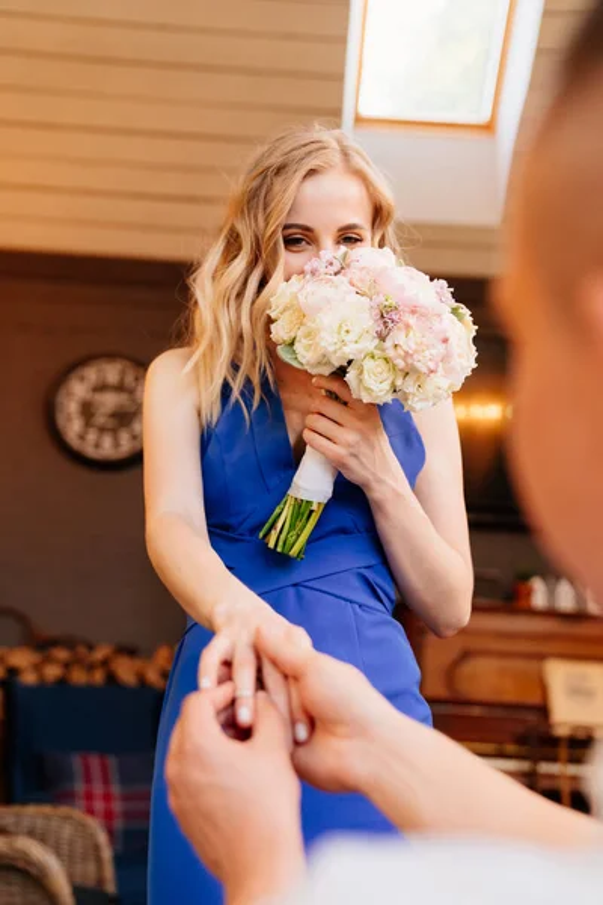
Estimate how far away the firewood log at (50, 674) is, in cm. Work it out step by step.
Opposite edges: (37, 679), (65, 679)
True span: about 15.5 cm
Apparent span = 65 - 37 = 28 px
Focal length: about 1380 px
Depth = focal length * true span / apparent span = 1380 * 15.5 / 28 = 763.9 cm
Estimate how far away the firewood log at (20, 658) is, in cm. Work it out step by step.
Opposite edges: (0, 659), (41, 659)
True span: about 22.6 cm
Apparent span = 41 - 0 = 41 px
Depth = focal length * true span / apparent span = 1380 * 22.6 / 41 = 760.7 cm
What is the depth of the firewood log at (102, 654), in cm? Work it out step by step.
Opposite edges: (90, 654), (113, 654)
True span: about 13.0 cm
Apparent span = 113 - 90 = 23 px
Depth = focal length * true span / apparent span = 1380 * 13.0 / 23 = 780.0 cm
